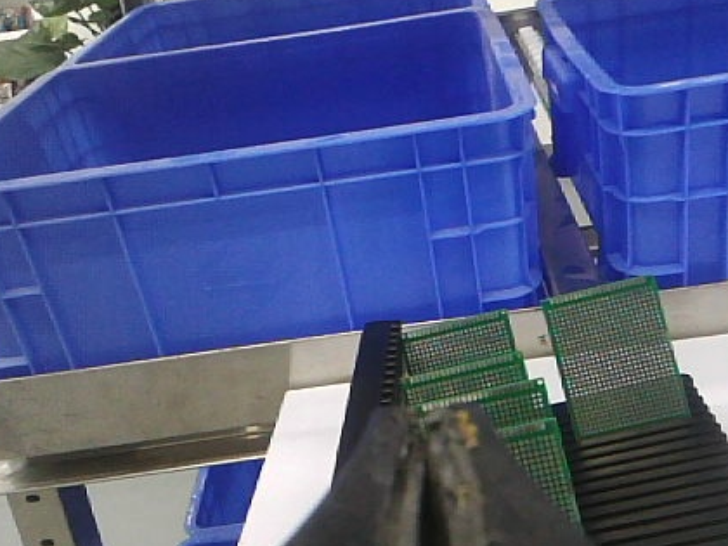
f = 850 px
Input: Tell me how far into the scene the surface at (460, 56) sits, measured from the camera.
Output: 81.0 cm.
Input: Tell me how far into the scene the surface at (257, 160) sits, measured from the camera.
Output: 54.7 cm.
Input: Tell me how far into the scene the surface at (326, 434) sits, measured from the camera.
Output: 54.3 cm.
Input: Tell me how far into the scene the surface at (25, 508) sits, measured from the camera.
Output: 80.7 cm.
Input: Tell me how far into the scene the surface at (122, 23) sits, measured from the camera.
Output: 103.2 cm.
Input: Tell me how far into the scene the surface at (442, 375) sits, measured from the camera.
Output: 39.8 cm.
